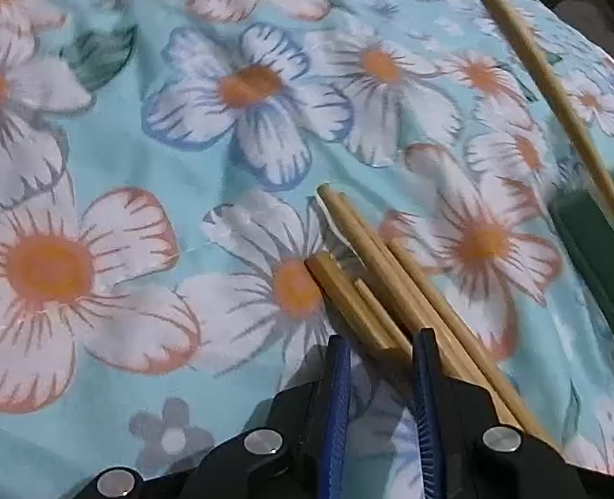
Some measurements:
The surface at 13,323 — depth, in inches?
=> Approximately 3.7in.
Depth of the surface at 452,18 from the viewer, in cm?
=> Approximately 26.0cm.
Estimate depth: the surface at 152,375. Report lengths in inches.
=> Approximately 4.0in.
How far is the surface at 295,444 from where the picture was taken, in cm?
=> Approximately 8.1cm.
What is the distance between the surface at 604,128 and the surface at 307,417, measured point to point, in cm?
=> Approximately 27.9cm.
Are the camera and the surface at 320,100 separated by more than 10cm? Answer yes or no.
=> Yes.
